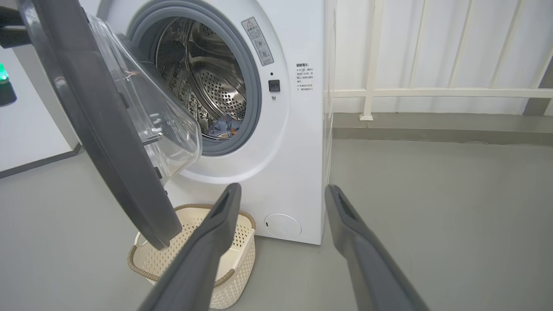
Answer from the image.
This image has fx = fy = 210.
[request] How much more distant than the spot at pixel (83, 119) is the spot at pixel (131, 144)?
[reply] 2.9 cm
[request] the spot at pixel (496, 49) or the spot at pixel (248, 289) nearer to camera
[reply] The spot at pixel (248, 289)
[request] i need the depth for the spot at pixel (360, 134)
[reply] 107.5 cm
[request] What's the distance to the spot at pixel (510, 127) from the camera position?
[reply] 95.8 cm
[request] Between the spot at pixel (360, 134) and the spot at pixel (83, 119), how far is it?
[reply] 108.2 cm
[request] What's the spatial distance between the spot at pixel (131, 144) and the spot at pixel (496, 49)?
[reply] 136.7 cm
